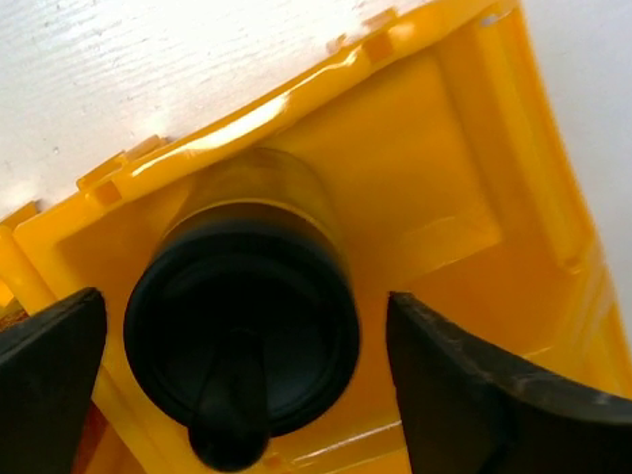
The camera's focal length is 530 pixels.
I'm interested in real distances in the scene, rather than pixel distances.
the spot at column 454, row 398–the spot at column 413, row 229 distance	0.150 metres
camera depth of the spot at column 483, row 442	0.085 metres
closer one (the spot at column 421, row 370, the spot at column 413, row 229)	the spot at column 421, row 370
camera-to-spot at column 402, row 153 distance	0.232 metres
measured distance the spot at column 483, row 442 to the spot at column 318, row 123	0.163 metres
